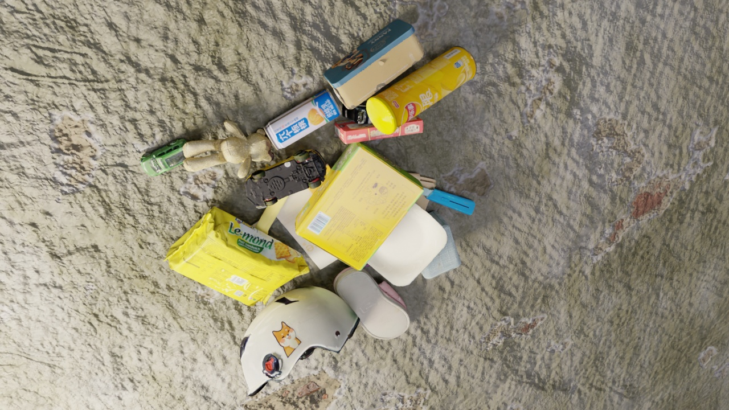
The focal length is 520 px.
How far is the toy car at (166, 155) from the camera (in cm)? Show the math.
Edge pixels: (140, 162), (186, 141)
Real span across the view ~ 8.8 cm
Span in pixels = sqrt((186 - 140)**2 + (162 - 141)**2) = 51 px
Depth = focal length * real span / span in pixels = 520 * 8.8 / 51 = 89.7 cm
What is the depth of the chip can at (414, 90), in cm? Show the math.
Edge pixels: (371, 123), (471, 54)
Real span across the view ~ 21.6 cm
Span in pixels = sqrt((471 - 371)**2 + (123 - 54)**2) = 121 px
Depth = focal length * real span / span in pixels = 520 * 21.6 / 121 = 92.8 cm
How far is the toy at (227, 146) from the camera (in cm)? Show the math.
Edge pixels: (182, 146), (272, 157)
Real span across the view ~ 15.9 cm
Span in pixels = sqrt((272 - 182)**2 + (157 - 146)**2) = 91 px
Depth = focal length * real span / span in pixels = 520 * 15.9 / 91 = 90.9 cm
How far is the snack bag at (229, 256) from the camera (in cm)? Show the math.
Edge pixels: (165, 257), (309, 271)
Real span across the view ~ 27.9 cm
Span in pixels = sqrt((309 - 165)**2 + (271 - 257)**2) = 145 px
Depth = focal length * real span / span in pixels = 520 * 27.9 / 145 = 100.1 cm
